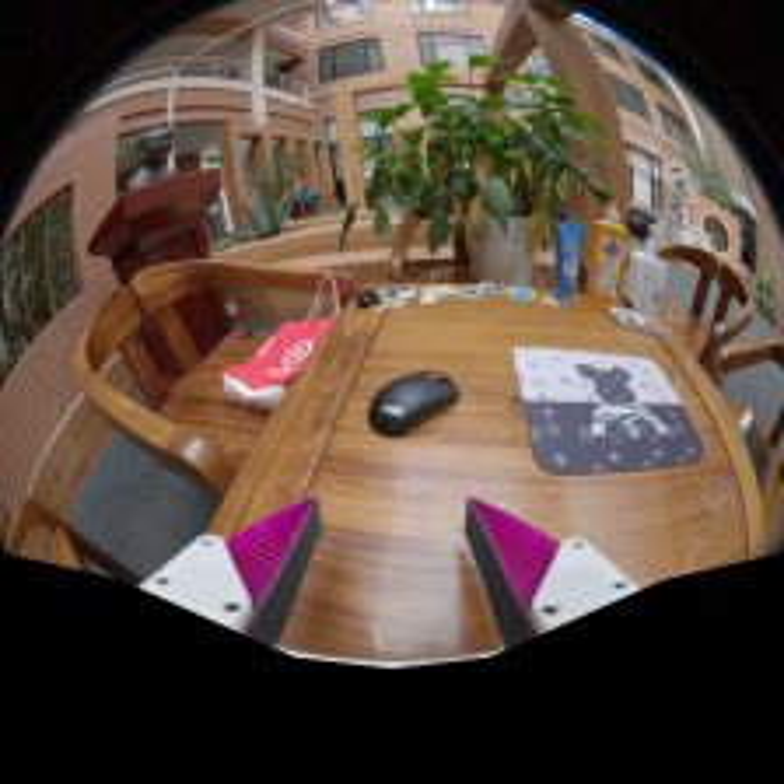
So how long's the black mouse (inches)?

Roughly 3.6 inches.

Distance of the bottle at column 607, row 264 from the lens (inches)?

Roughly 17.4 inches.

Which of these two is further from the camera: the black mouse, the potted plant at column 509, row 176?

The potted plant.

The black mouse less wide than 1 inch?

No.

